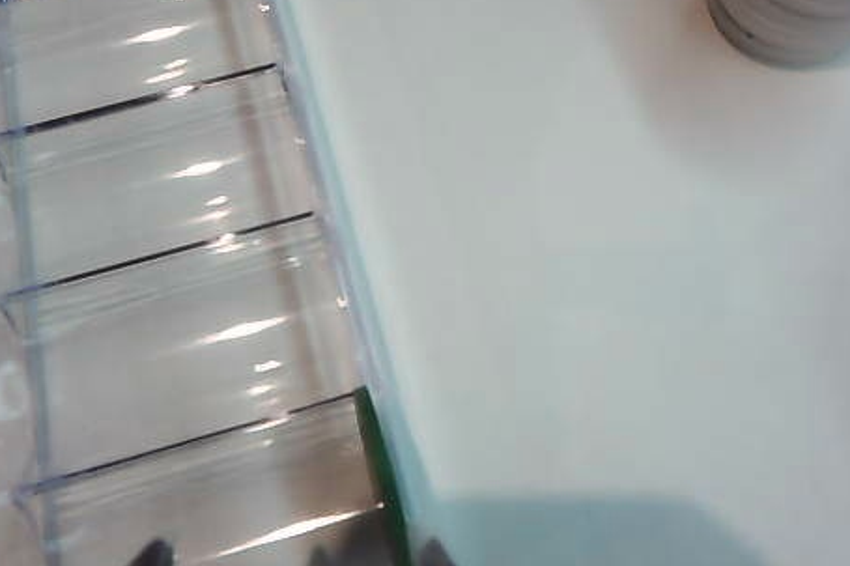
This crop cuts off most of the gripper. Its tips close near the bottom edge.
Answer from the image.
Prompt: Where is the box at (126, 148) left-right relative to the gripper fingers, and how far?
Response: left: 5.5 centimetres

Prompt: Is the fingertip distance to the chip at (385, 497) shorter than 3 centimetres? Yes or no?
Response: no

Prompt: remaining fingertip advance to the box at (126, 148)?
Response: 12.3 centimetres

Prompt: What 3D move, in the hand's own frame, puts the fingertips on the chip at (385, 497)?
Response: right: 1.0 centimetres, down: 4.4 centimetres, forward: 4.2 centimetres

